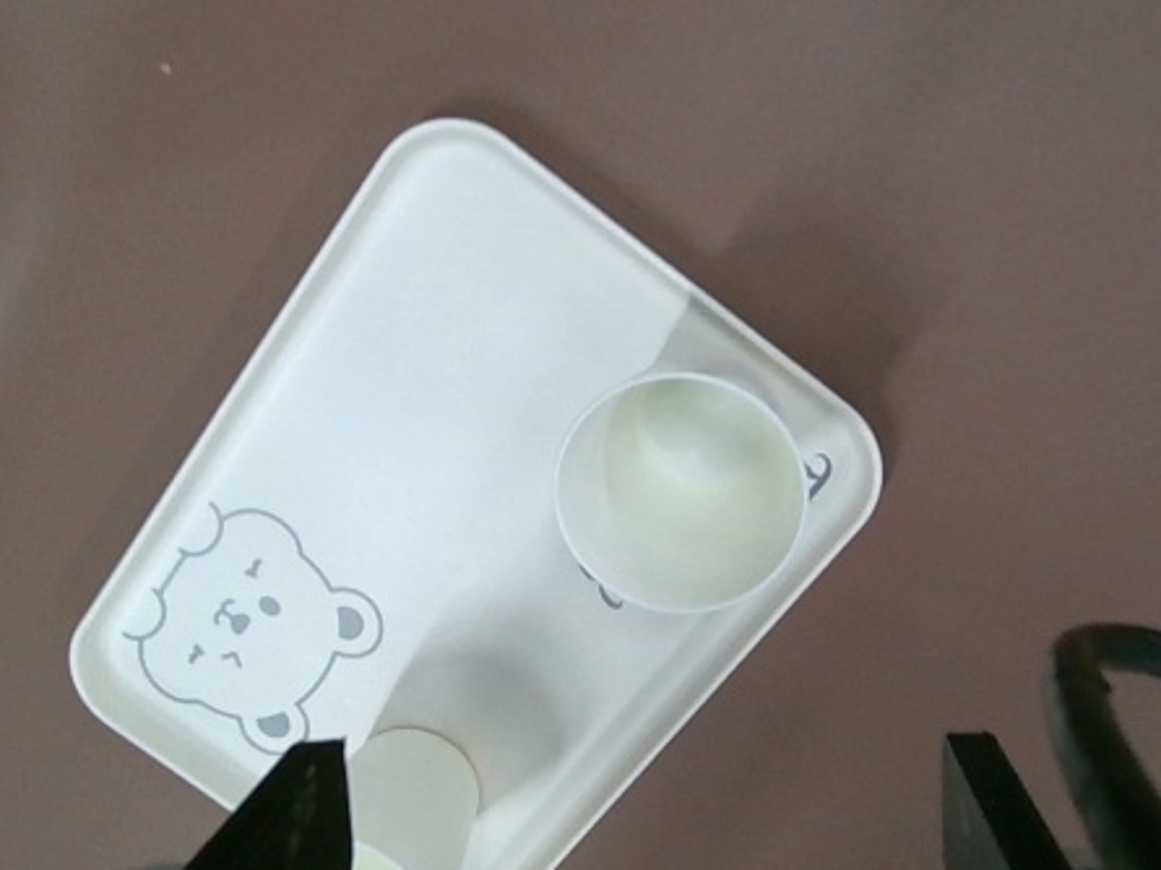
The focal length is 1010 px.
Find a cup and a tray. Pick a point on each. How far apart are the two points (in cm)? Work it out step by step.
Cup: pixel (680, 472), depth ≈ 38.8 cm
Tray: pixel (350, 569), depth ≈ 41.3 cm
Difference across the image ≈ 14.3 cm
Depth difference = 41.3 - 38.8 = 2.5 cm
Distance = sqrt(difference across the image^2 + depth difference^2) = sqrt(14.3^2 + 2.5^2) = 14.5 cm
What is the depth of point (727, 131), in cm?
35.9
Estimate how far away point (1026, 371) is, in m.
0.369
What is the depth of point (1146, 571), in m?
0.383
